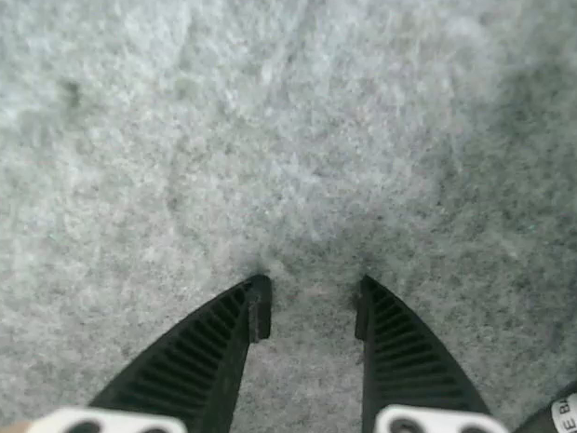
Input: Camera distance of the surface at (296, 188)?
[A] 20 cm
[B] 73 cm
[C] 38 cm
[D] 10 cm
Output: D
Input: what's the real distance the surface at (19, 124) to the surface at (328, 56)
[A] 65 cm
[B] 7 cm
[C] 31 cm
[D] 15 cm
Output: B
Input: Need depth of the surface at (328, 56) from the camera.
[A] 16 cm
[B] 9 cm
[C] 28 cm
[D] 48 cm
Output: B
Input: I need to know: is the surface at (516, 98) over 7 cm from the camera?
[A] Yes
[B] No
Output: A
Input: How far from the surface at (46, 295) is the surface at (296, 188)?
[A] 12 cm
[B] 7 cm
Output: B
Input: What's the distance from my viewpoint to the surface at (404, 75)?
[A] 17 cm
[B] 3 cm
[C] 5 cm
[D] 9 cm
Output: D
Input: Need depth of the surface at (19, 124) from the camera.
[A] 10 cm
[B] 6 cm
Output: A
